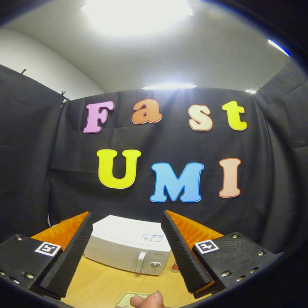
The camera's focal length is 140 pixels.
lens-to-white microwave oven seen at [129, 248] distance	0.395 m
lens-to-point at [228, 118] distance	0.946 m
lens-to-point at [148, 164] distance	0.897 m
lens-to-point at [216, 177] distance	0.835 m
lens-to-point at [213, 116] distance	0.963 m
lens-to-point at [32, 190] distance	0.723 m
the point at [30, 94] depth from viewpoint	0.689 m
